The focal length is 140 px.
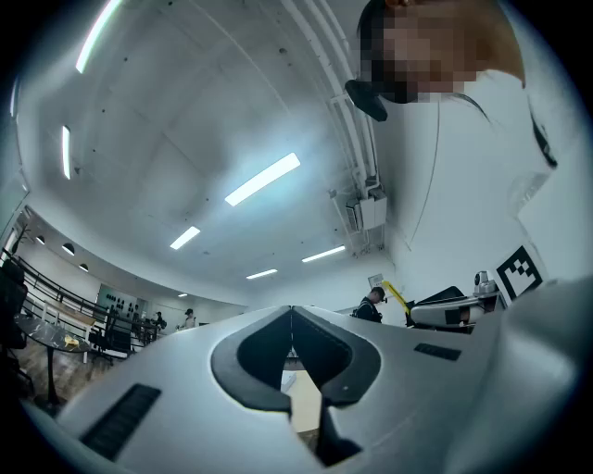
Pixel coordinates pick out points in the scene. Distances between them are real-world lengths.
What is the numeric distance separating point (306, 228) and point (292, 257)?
1597 mm

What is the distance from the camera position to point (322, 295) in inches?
182.49

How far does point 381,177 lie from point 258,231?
333.1cm

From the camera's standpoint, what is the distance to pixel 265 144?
208.6cm

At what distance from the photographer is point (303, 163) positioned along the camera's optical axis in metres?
2.415

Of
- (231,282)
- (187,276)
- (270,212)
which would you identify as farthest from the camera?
(231,282)

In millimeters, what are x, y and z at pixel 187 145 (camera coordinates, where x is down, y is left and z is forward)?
(-1597, 1886, 1811)

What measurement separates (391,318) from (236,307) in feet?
20.585

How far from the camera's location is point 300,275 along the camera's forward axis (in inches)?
210.68

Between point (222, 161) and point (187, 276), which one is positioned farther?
point (187, 276)

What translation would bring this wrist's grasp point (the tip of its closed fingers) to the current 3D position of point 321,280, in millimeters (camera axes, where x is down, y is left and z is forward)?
(1540, -938, 4766)

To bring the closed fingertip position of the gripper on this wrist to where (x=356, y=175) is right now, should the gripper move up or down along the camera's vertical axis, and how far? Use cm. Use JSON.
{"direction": "up", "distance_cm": 105.6}

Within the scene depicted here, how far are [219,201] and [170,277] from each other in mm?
2887

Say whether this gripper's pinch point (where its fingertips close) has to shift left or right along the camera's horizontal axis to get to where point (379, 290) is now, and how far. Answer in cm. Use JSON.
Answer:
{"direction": "right", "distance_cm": 127.2}

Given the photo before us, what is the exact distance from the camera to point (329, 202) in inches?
124.99

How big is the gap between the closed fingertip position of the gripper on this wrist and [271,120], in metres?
2.536

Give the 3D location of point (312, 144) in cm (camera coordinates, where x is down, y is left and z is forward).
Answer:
(-160.6, -29.3, 215.9)

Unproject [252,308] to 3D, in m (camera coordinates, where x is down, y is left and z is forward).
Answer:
(3.193, 1.922, 5.659)

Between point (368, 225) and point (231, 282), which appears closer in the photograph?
point (368, 225)

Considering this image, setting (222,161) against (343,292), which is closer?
(222,161)

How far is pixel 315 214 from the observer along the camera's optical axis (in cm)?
342.8

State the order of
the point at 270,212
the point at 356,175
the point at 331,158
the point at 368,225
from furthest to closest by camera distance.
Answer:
the point at 270,212 → the point at 368,225 → the point at 331,158 → the point at 356,175

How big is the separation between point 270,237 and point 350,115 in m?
3.401

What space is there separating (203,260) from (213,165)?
3684 millimetres

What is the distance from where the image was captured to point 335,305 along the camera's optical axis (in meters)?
4.299

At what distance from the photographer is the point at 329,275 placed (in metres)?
4.826

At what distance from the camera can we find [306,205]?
3.207 metres
